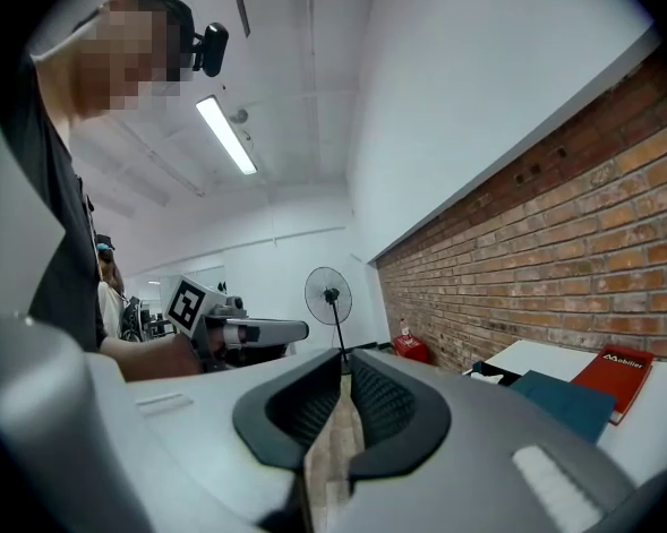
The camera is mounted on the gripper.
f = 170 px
The point at column 394, row 172 sits 4ft from the camera.
The camera sees the point at column 376, row 194 at a depth of 5ft.
The scene depth at the point at column 208, row 260 is 10ft.
Seen from the camera, the point at column 199, row 277 lies at a depth of 10ft.
The camera's distance to the point at column 439, row 132 comes out to 2ft.
The camera's distance to the point at column 328, row 343 comes out to 9ft.
The point at column 199, row 277 and the point at column 376, row 194 sit about 11ft from each other.
